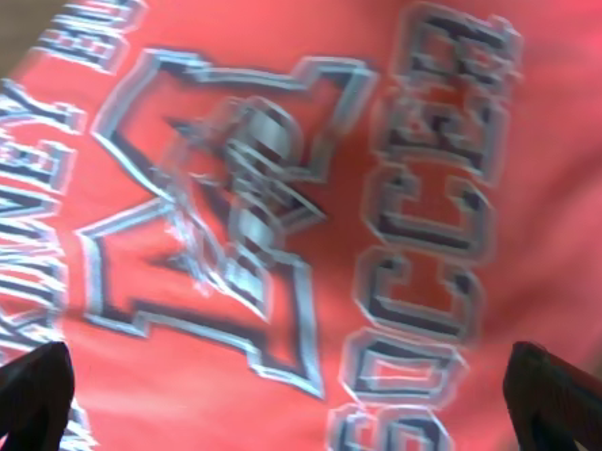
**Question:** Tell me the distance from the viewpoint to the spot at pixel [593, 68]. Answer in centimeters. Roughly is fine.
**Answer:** Somewhere near 21cm.

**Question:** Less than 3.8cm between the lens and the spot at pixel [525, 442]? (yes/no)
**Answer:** no

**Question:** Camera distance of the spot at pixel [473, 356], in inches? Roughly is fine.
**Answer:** I'd say 8in.

